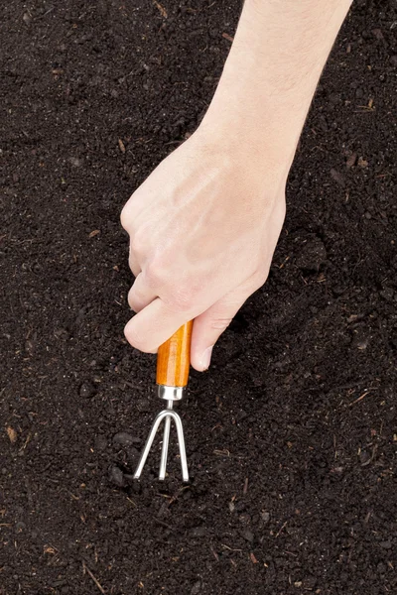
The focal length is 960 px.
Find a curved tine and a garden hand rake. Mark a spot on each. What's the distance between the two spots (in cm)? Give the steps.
Curved tine: pixel (149, 442), depth ≈ 57.7 cm
Garden hand rake: pixel (170, 394), depth ≈ 57.0 cm
Offset in the image plane ≈ 3.2 cm
Depth offset = 57.7 - 57.0 = 0.7 cm
Total distance = √(offset in the image plane² + depth offset²) = √(3.2² + 0.7²) = 3.3 cm
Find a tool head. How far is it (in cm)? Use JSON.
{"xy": [166, 440], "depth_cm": 57.5}
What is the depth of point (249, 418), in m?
0.629
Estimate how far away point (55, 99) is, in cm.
64.3
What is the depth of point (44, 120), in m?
0.643
